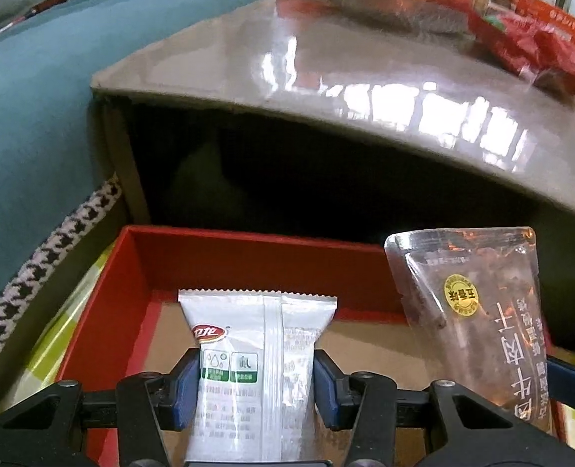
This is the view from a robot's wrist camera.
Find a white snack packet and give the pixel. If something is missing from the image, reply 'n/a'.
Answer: (258, 370)
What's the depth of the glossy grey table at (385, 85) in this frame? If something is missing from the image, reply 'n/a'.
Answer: Roughly 9.2 in.
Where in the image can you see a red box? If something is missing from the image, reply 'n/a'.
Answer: (240, 255)
